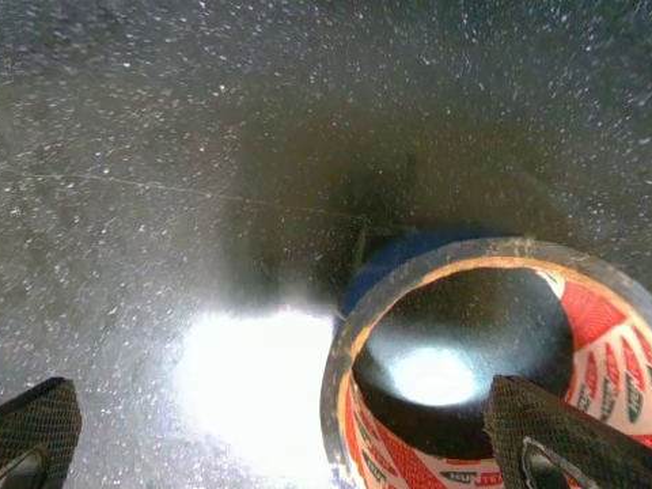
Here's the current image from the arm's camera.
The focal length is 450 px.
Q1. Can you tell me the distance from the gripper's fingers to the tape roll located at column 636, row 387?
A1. 0.091 meters

